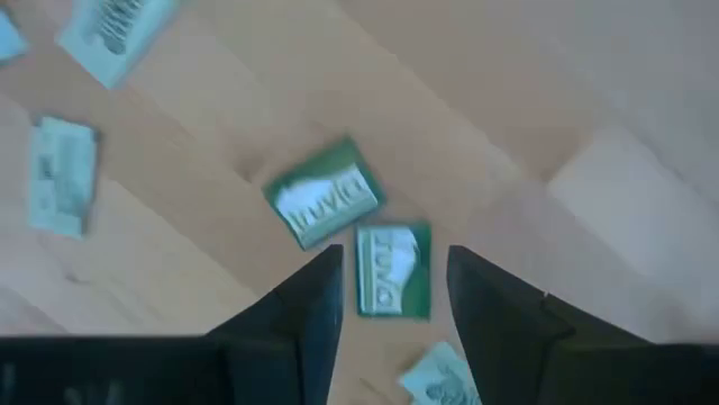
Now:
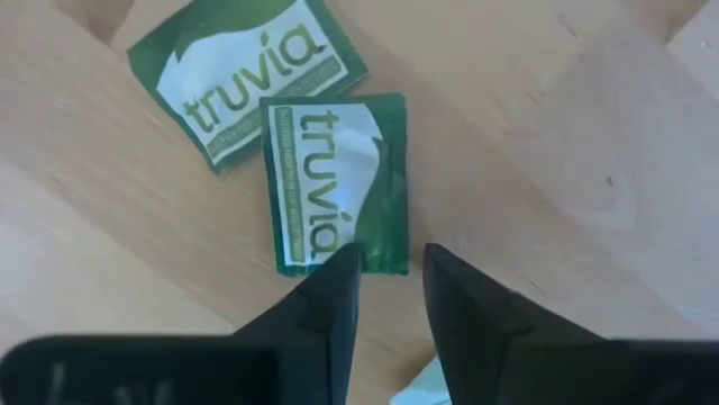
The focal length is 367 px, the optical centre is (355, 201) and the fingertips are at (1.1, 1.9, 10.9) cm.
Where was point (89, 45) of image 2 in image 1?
[241, 183]
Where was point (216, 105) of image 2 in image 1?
[307, 216]
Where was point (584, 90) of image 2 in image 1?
[504, 210]
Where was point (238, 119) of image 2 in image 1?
[318, 224]
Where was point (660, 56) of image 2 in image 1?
[543, 193]
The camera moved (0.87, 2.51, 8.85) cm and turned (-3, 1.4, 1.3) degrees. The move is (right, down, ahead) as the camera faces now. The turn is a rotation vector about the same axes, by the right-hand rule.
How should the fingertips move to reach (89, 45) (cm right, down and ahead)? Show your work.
In image 1: (241, 183)
Lens distortion: small
Without the rotation = (241, 183) rotated by (3, -1.4, -1.3) degrees = (230, 166)
Shift in x = 230 - 89 = 141 px
Pixels from centre = 230 - 355 = -125 px
Depth = (focal length × move right - pixels from centre × move ahead) / shift = (367 × 0.87 - (-125) × 8.85) / 141 = (319.29 - (-1106.25)) / 141 = 1425.54 / 141 = 10.1 cm
Right of the camera = (x - centre x) × depth / focal length = (89 - 355) × 10.1 / 367 = -7.3 cm
Down from the camera = (y - centre y) × depth / focal length = (45 - 201) × 10.1 / 367 = -4.3 cm
Offset = (right, down, depth) - fingertips = (-7.3, -4.3, 10.1) - (1.1, 1.9, 10.9) = (-8.4, -6.2, -0.8) cm
Between the fingers? no
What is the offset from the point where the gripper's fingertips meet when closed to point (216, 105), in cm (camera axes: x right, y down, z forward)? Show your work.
In image 1: (307, 216)
Lens distortion: small
Without the rotation = (307, 216) rotated by (3, -1.4, -1.3) degrees = (298, 198)
Shift in y = 198 - 105 = 93 px
Pixels from centre = 198 - 201 = -3 px
Depth = (focal length × move down - pixels from centre × move ahead) / shift = (367 × 2.51 - (-3) × 8.85) / 93 = (921.17 - (-26.55)) / 93 = 947.72 / 93 = 10.2 cm
Right of the camera = (x - centre x) × depth / focal length = (216 - 355) × 10.2 / 367 = -3.9 cm
Down from the camera = (y - centre y) × depth / focal length = (105 - 201) × 10.2 / 367 = -2.7 cm
Offset = (right, down, depth) - fingertips = (-3.9, -2.7, 10.2) - (1.1, 1.9, 10.9) = (-5.0, -4.6, -0.7) cm
Between the fingers? no
